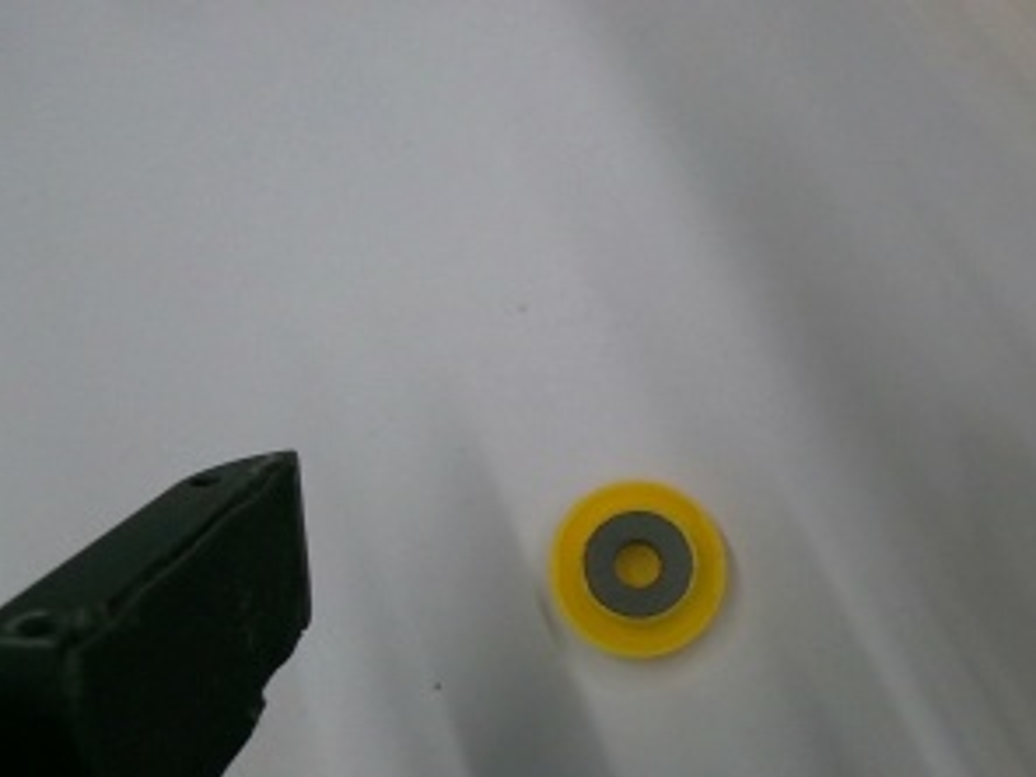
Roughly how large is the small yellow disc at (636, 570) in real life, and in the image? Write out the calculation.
Real span ≈ 2.9 cm
Edges: (551, 570), (726, 570)
Apparent span = 726 - 551 = 175 px
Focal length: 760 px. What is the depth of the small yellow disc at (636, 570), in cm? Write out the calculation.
Distance from the camera = focal length · real span / apparent span = 760 · 2.9 / 175 = 12.6 cm
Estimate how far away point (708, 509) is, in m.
0.137
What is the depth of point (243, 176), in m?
0.167
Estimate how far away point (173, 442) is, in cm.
14.2
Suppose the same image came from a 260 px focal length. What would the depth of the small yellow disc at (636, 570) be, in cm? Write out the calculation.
Distance from the camera = focal length · real span / apparent span = 260 · 2.9 / 175 = 4.3 cm
